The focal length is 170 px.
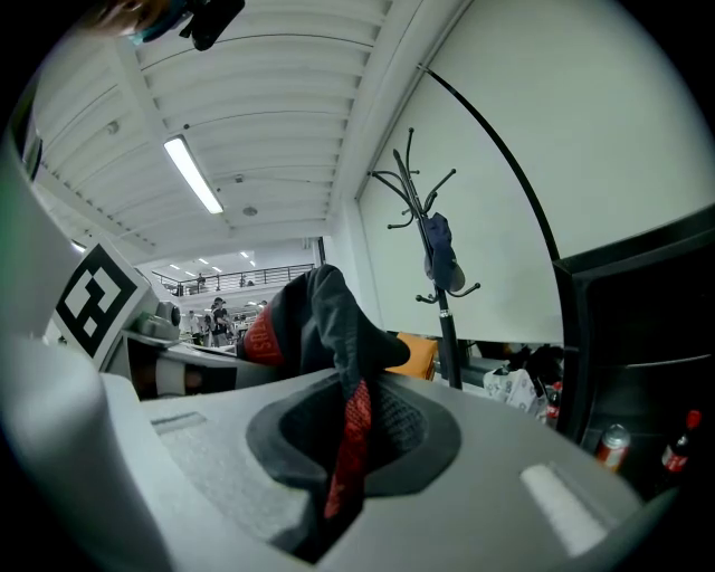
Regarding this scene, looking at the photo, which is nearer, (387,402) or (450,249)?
(387,402)

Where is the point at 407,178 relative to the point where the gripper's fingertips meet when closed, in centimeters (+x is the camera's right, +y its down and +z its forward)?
(21.2, -50.6, 53.3)

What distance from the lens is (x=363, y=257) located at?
2.132m

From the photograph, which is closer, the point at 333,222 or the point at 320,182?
the point at 320,182

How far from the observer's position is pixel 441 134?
0.778 m

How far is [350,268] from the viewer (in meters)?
2.301

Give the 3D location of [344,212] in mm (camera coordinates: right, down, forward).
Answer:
(-203, -988, 2234)

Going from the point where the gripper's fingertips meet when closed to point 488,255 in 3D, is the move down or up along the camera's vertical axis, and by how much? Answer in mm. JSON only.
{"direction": "up", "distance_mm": 193}

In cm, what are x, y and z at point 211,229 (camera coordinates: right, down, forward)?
(-270.1, -99.7, 243.1)

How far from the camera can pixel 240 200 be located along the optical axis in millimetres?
2092

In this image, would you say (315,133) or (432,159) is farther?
(315,133)

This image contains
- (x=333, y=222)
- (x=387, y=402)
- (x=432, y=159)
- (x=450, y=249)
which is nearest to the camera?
(x=387, y=402)

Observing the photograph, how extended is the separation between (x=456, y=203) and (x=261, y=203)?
8.920 feet

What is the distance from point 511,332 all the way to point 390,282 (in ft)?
3.936

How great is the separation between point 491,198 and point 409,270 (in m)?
0.830

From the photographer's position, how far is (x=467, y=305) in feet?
2.809

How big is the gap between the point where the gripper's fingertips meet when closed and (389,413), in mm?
42

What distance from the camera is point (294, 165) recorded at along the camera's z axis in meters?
1.813

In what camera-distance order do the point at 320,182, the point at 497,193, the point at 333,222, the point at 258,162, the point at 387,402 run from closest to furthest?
the point at 387,402
the point at 497,193
the point at 258,162
the point at 320,182
the point at 333,222

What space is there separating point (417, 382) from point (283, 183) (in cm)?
269.6

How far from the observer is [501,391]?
23.64 inches

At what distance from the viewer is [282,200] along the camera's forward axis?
7.885 feet

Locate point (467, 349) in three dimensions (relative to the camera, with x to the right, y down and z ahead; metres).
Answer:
(0.886, 0.534, 1.194)

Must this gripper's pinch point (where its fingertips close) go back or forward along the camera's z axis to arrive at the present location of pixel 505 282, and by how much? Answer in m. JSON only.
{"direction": "forward", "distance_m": 0.523}

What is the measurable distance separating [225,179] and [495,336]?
3.012 meters

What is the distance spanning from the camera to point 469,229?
0.781 metres

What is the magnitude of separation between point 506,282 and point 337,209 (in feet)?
8.173
